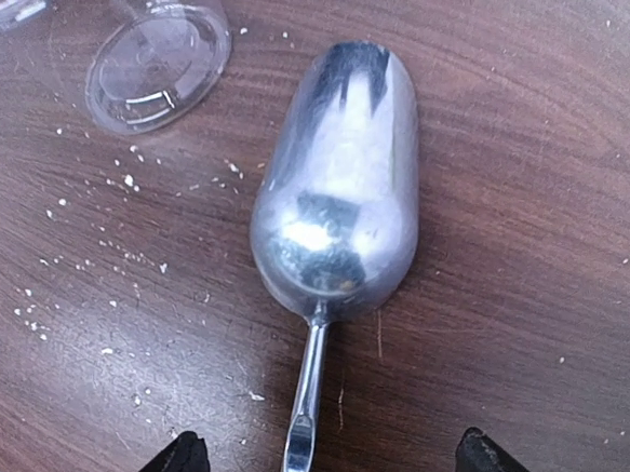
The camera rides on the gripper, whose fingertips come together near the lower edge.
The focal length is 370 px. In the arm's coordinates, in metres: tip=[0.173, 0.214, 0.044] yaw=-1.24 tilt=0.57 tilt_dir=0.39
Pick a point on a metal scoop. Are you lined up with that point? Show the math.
Metal scoop: pixel (334, 220)
Going straight down, the gripper lands at: (333, 415)
Gap right in the picture ≈ 0.002 m
Gap up in the picture ≈ 0.067 m
Picture right, in the arm's axes = (cos(yaw), sin(yaw)) = (cos(-1.24), sin(-1.24)) = (0.325, -0.946)
Picture up, in the arm's axes = (-sin(yaw), cos(yaw)) = (0.946, 0.325)
Move = gap right × picture right + gap up × picture up = 0.002 × (0.325, -0.946) + 0.067 × (0.946, 0.325) = (0.064, 0.020) m
New position = tip + move = (0.173, 0.214) + (0.064, 0.020) = (0.237, 0.234) m
Length of the move = √(0.064² + 0.020²) = 0.067 m
Lined up (within 0.02 m)? 0.067 ≥ 0.02, so no
